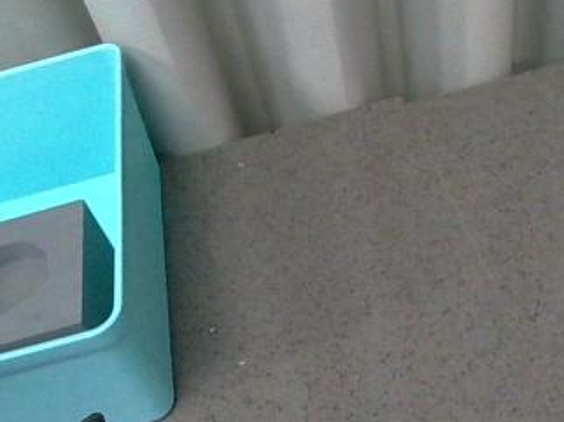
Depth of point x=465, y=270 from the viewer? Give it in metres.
Roughly 0.412 m from the viewpoint.

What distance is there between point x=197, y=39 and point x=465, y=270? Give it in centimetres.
That's roughly 24.1 cm.

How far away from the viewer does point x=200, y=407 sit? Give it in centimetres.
That's 38.7 cm.

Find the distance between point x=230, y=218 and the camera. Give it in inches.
19.1 in, roughly.

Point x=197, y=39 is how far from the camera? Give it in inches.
Close to 19.5 in.

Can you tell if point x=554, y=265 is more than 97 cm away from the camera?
No.

